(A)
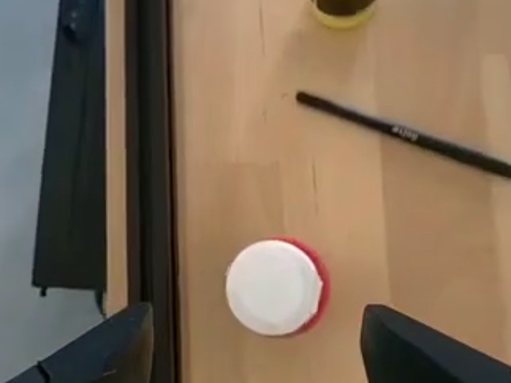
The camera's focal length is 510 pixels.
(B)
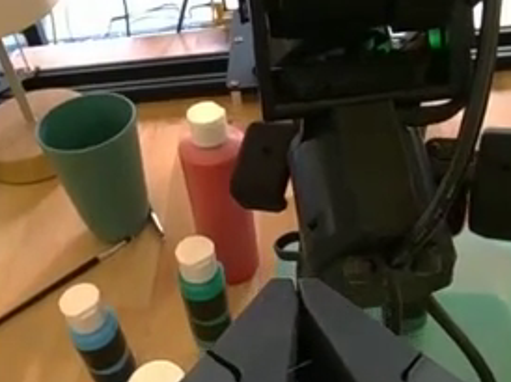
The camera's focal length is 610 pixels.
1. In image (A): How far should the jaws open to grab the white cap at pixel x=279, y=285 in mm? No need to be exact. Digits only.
30
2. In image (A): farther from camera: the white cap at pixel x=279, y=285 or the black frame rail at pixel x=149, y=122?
black frame rail
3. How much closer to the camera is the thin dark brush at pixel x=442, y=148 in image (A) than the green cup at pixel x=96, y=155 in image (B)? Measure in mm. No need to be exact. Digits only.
256
